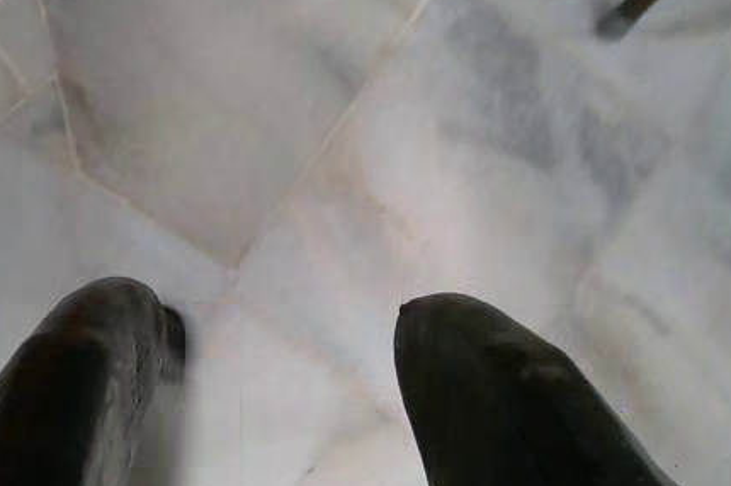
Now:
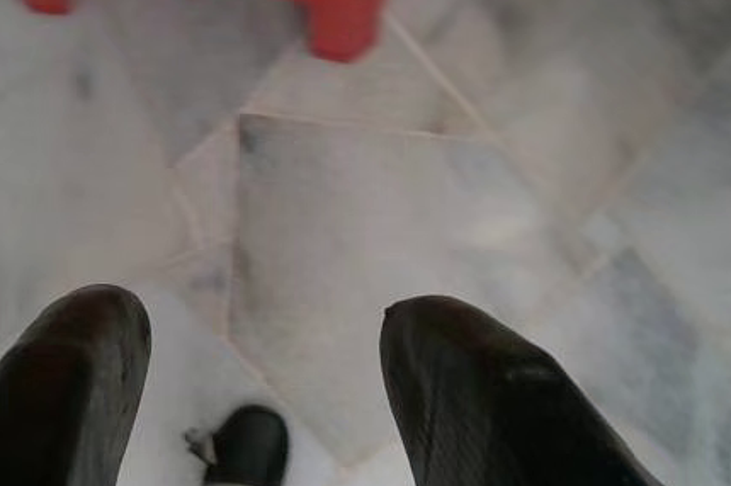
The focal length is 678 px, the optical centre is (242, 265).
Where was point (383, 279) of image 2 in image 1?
[220, 75]
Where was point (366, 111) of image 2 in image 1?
out of view
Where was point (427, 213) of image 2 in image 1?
out of view
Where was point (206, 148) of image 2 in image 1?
out of view
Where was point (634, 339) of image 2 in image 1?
[476, 65]
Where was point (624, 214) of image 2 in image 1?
out of view
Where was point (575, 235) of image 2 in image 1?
out of view
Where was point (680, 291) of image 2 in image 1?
[508, 7]
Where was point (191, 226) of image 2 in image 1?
[16, 74]
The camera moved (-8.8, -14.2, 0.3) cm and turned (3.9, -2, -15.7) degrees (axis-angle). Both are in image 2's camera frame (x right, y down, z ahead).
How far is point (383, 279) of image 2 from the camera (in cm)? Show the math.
In image 1: (220, 75)
Lens distortion: small
With the camera's turn undone = (220, 75) rotated by (-3.9, 2, 15.7) degrees = (289, 128)
Parallax in y = 128 - 279 = -151 px
Pixels from centre = 128 - 265 = -137 px
Depth = (focal length × move down - pixels from centre × move ahead) / parallax = (678 × (-14.2) - (-137) × 0.3) / (-151) = (-9627.6 - (-41.1)) / (-151) = -9586.5 / (-151) = 63.5 cm
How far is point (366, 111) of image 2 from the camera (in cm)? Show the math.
In image 1: out of view, so can't triangulate
Estimated depth ≈ 62.8 cm
